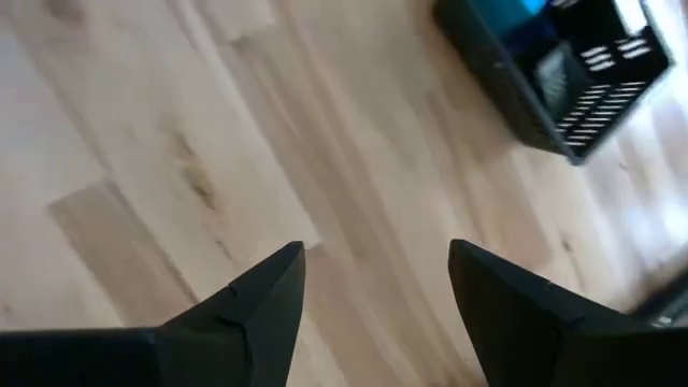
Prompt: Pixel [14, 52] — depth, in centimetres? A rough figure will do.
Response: Pixel [14, 52] sits about 19cm away.

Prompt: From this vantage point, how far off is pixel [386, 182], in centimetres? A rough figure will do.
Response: Roughly 25cm.

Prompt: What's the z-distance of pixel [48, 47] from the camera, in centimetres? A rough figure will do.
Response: Roughly 20cm from the viewpoint.

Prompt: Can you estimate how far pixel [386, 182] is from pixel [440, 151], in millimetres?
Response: I get 49mm.

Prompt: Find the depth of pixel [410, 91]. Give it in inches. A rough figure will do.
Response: Looks like 10in.

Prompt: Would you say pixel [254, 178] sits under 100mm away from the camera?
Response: No.

